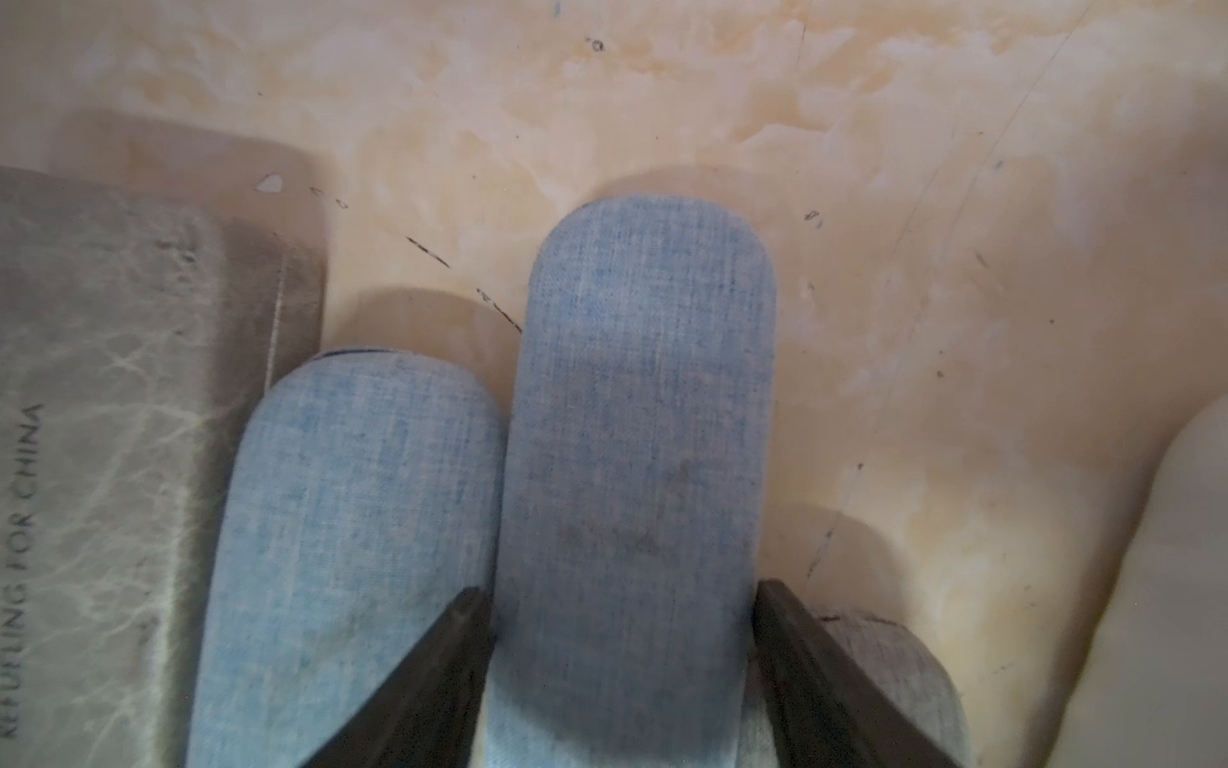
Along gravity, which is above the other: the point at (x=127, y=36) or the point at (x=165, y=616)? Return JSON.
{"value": "point at (x=165, y=616)"}
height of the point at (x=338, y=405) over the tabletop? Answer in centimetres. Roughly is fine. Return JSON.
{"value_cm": 3}
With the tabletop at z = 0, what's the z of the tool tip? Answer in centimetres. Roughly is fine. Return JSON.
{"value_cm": 3}
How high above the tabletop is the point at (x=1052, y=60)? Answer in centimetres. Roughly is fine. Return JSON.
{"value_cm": 0}
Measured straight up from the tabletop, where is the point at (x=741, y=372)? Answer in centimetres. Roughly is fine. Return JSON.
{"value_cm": 3}
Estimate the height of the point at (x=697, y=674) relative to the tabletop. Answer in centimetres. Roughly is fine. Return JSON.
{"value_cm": 4}
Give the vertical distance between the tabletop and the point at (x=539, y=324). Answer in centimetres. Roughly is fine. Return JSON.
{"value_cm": 3}
